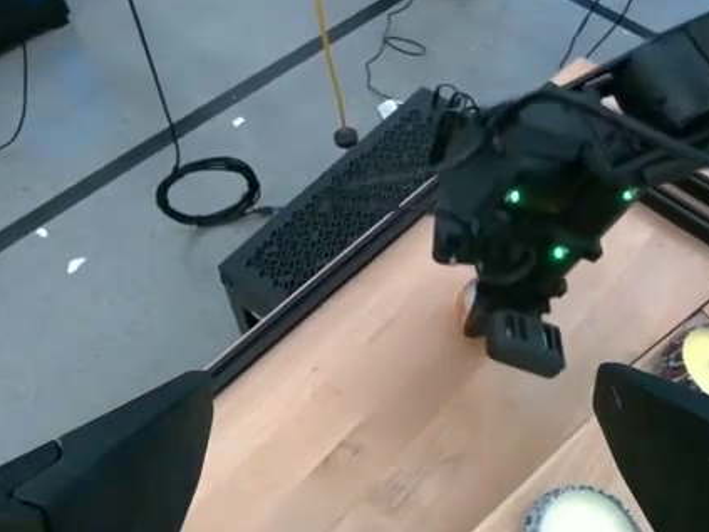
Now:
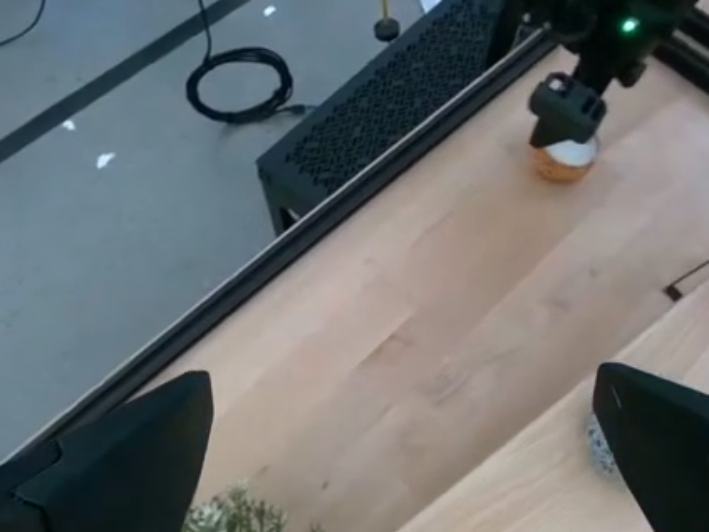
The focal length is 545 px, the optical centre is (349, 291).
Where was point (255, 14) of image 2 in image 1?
[224, 125]
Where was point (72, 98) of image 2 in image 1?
[47, 206]
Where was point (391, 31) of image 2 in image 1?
[349, 138]
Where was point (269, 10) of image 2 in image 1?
[237, 121]
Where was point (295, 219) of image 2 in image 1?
[257, 320]
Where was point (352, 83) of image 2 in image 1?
[310, 190]
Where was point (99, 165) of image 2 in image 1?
[70, 270]
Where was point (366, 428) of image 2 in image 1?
out of view
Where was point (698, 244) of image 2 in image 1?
[634, 336]
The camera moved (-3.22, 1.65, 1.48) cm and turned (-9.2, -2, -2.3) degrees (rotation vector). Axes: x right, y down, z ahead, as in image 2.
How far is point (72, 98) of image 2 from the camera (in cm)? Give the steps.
In image 1: (47, 206)
Lens distortion: small
Without the rotation = (47, 206) rotated by (9.2, 2, 2.3) degrees = (65, 104)
Shift in x = 65 - 72 = -7 px, too small to triangulate
Estimated depth ≈ 164.4 cm
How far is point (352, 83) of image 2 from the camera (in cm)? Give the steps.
In image 1: (310, 190)
Lens distortion: small
Without the rotation = (310, 190) rotated by (9.2, 2, 2.3) degrees = (334, 95)
Shift in x = 334 - 352 = -18 px
Pixels from centre = 334 - 349 = -15 px
Depth = (focal length * move right - pixels from centre * move ahead) / shift = (545 * (-3.22) - (-15) * 1.48) / (-18) = (-1754.9 - (-22.2)) / (-18) = -1732.7 / (-18) = 96.3 cm
